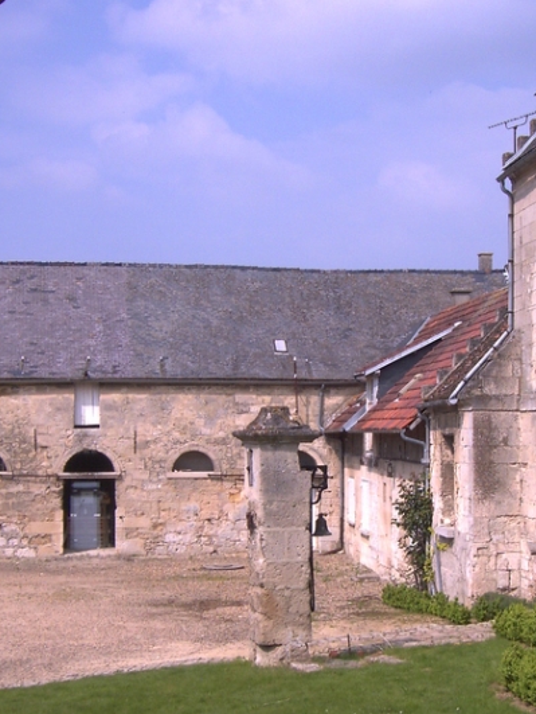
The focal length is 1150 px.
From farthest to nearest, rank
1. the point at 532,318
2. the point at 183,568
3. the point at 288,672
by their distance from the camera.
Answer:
the point at 183,568, the point at 532,318, the point at 288,672

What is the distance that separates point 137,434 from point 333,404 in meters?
4.41

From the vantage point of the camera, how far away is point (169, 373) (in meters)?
25.3

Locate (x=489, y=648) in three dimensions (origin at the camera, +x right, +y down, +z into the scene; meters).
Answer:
(2.34, 3.08, 11.83)

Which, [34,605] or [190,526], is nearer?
[34,605]

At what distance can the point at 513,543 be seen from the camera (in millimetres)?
14959

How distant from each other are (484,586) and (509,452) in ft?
6.00

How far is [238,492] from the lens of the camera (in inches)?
982

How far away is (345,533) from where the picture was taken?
2410 cm

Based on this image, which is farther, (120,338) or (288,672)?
(120,338)

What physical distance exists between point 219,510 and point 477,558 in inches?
424

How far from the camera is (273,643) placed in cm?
1157

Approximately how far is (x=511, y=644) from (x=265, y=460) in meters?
3.23

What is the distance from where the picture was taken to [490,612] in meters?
14.2

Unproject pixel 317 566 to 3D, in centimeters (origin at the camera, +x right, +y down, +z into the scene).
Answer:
(96, 406, 2197)

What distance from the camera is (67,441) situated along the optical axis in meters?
24.9

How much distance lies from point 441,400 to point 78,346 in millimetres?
12166

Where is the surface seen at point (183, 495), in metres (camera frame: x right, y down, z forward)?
(-1.83, 3.00, 24.88)

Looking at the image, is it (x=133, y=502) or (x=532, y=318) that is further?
(x=133, y=502)

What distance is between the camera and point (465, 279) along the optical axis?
2895 centimetres

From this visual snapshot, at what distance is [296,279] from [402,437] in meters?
11.4

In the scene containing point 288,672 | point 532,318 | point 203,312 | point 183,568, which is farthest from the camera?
point 203,312

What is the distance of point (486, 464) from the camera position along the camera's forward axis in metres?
15.1
